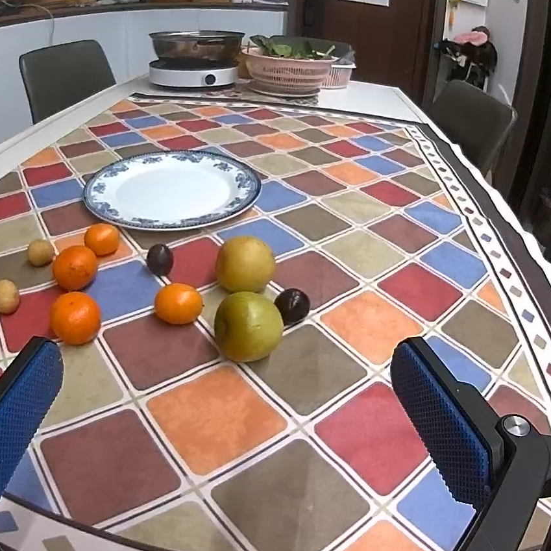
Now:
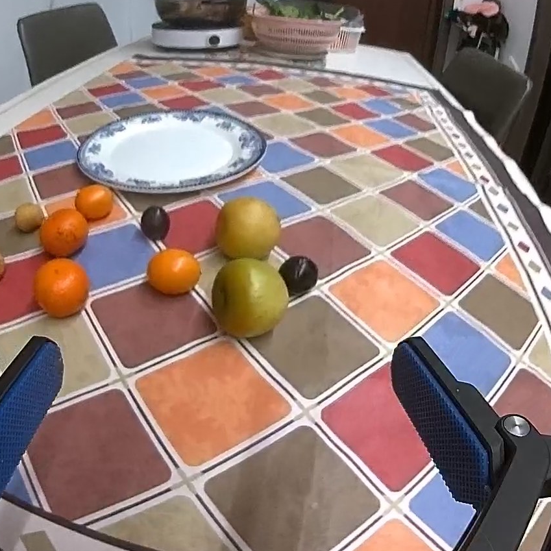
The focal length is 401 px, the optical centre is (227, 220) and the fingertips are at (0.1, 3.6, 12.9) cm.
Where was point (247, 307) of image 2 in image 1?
[246, 335]
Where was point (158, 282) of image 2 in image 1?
[164, 313]
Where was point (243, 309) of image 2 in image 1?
[242, 337]
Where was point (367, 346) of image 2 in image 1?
[356, 369]
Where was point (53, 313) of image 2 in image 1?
[68, 341]
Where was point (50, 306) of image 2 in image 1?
[66, 335]
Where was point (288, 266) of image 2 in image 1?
[282, 298]
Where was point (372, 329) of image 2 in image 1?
[360, 353]
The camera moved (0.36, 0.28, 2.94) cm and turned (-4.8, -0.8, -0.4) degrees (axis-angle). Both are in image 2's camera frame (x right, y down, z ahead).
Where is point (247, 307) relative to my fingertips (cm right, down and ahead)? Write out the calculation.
In image 1: (246, 335)
Lens distortion: small
Corrected for the turn = (246, 335) rotated by (4.8, 0.8, 0.4) degrees = (251, 300)
Disparity in y = 300 - 307 = -7 px, too small to triangulate
Depth ≈ 22.8 cm
Right of the camera = (x - centre x) * depth / focal length = (247 - 227) * 22.8 / 401 = 1.1 cm
Down from the camera = (y - centre y) * depth / focal length = (307 - 220) * 22.8 / 401 = 4.9 cm
From the fingertips = (right, down, depth) - fingertips = (1.1, 4.9, 22.8) - (0.1, 3.6, 12.9) = (1.0, 1.3, 9.9) cm
Is that point where the fingertips would close? no
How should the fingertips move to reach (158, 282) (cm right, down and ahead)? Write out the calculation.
In image 1: (164, 313)
Lens distortion: too large to triangulate
Depth ≈ 26.9 cm
Right of the camera = (x - centre x) * depth / focal length = (158 - 227) * 26.9 / 401 = -4.6 cm
Down from the camera = (y - centre y) * depth / focal length = (282 - 220) * 26.9 / 401 = 4.2 cm
From the fingertips = (right, down, depth) - fingertips = (-4.6, 4.2, 26.9) - (0.1, 3.6, 12.9) = (-4.7, 0.6, 14.0) cm
Is that point where the fingertips would close? no
